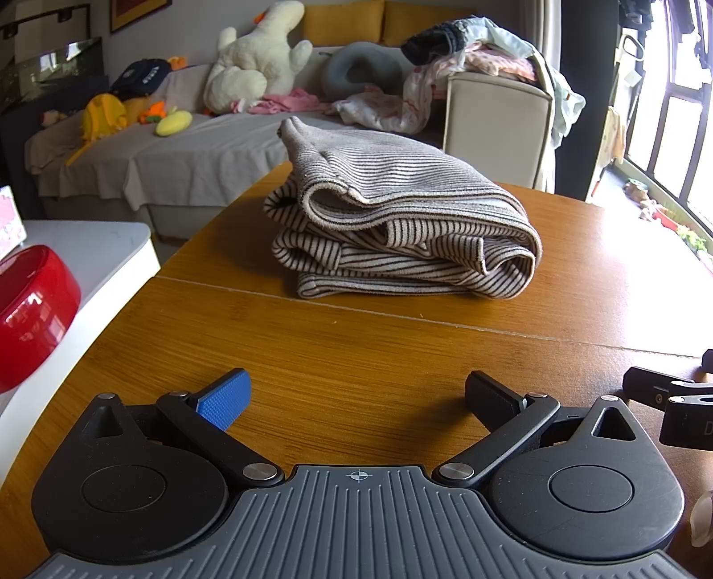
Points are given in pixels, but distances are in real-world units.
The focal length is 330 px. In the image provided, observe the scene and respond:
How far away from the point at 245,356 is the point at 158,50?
238.1 cm

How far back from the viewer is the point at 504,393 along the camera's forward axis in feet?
0.35

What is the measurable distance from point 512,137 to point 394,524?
799mm

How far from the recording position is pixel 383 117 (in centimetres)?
82.3

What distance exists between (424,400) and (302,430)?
0.195ft

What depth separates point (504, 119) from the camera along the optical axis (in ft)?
2.05

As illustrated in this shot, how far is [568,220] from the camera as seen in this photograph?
1.027 feet

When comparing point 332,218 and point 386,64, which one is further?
point 386,64

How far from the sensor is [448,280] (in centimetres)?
19.8

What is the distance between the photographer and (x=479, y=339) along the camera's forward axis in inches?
7.20

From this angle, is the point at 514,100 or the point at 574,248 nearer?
the point at 574,248

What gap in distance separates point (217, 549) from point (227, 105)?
61.76 inches

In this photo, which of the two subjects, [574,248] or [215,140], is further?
[215,140]

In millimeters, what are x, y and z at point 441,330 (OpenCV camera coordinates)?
(49, 21, 189)

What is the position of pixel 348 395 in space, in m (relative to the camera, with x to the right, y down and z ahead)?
(-0.004, 0.048, 0.155)

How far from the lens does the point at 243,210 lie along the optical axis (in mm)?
309

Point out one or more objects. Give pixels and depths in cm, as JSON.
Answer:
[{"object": "wooden table", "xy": [401, 356], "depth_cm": 17.4}, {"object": "white plush duck", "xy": [253, 58], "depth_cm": 111.0}, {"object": "cloth-draped sofa", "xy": [178, 151], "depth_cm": 92.2}]

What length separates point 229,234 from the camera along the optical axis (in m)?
0.27
